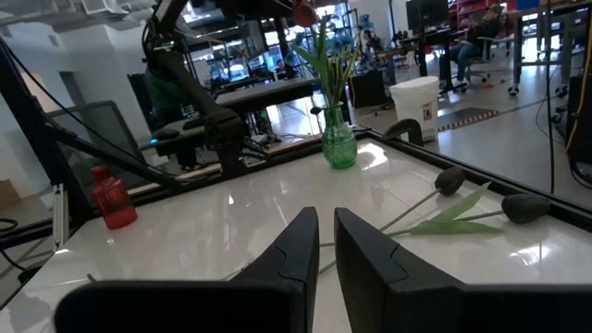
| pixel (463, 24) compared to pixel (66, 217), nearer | Pixel (66, 217) |
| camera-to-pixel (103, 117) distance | 1.95 meters |
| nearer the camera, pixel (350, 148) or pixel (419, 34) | Pixel (350, 148) |
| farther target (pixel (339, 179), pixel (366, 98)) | Pixel (366, 98) |
